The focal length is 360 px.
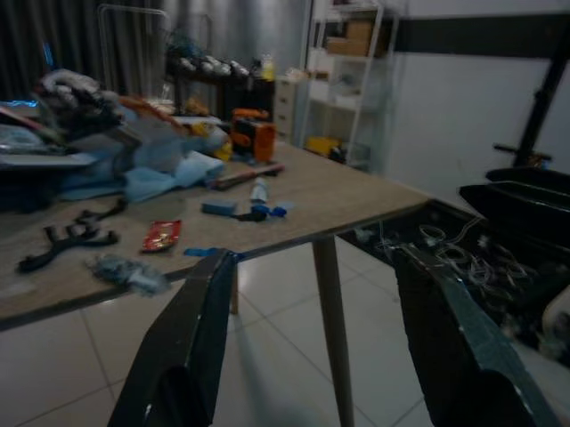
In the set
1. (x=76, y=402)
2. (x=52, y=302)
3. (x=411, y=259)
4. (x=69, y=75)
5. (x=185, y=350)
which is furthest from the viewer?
(x=76, y=402)

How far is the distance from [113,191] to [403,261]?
1.584 ft

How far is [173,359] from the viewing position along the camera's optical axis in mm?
66

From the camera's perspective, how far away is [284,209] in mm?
473

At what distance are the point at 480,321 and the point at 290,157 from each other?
2.321 ft

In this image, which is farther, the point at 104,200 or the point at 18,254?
the point at 104,200

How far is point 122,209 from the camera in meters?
0.454

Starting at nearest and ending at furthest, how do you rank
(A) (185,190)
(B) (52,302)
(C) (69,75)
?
(B) (52,302), (A) (185,190), (C) (69,75)

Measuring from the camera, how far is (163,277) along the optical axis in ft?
1.083

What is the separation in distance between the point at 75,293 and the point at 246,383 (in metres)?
0.762

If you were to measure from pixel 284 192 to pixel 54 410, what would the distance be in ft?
2.609

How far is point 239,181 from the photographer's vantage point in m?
0.582

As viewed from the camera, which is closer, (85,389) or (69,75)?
(69,75)

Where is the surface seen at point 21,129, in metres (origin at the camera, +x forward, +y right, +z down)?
(0.532, -0.405, -0.123)

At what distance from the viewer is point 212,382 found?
0.258 ft

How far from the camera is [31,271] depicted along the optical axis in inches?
12.68

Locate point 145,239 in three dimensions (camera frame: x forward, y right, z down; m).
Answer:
(0.387, -0.157, 0.031)

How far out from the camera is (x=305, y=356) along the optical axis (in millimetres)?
1046

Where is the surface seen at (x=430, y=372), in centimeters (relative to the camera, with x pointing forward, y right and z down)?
(8.2, 3.3, 3.8)

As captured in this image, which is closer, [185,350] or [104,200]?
[185,350]

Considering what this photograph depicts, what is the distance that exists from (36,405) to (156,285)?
2.690 feet

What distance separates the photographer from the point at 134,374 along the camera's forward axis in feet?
0.212
